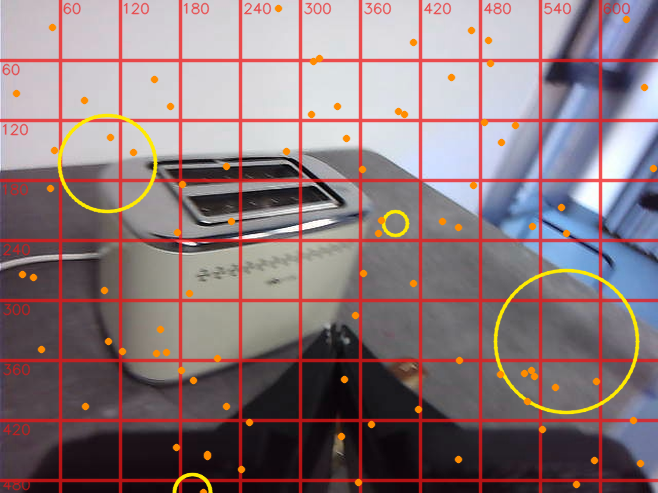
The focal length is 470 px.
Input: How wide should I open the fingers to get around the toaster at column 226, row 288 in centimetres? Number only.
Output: 24.7
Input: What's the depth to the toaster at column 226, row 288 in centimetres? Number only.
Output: 40.0
